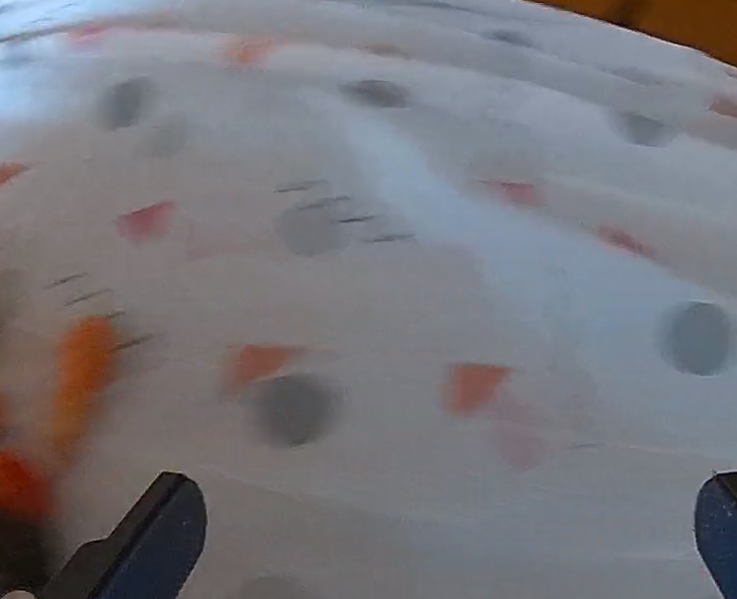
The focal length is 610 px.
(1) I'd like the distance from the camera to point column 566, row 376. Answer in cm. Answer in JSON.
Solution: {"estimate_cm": 22.8}
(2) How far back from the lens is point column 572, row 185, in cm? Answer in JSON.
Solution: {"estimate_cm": 27.5}
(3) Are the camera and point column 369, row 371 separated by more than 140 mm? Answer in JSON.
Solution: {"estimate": true}
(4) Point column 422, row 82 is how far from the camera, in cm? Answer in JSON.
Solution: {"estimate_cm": 28.4}
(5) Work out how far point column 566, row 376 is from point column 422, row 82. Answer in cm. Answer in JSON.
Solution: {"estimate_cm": 15.7}
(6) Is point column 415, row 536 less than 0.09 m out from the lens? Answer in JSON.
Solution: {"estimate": false}
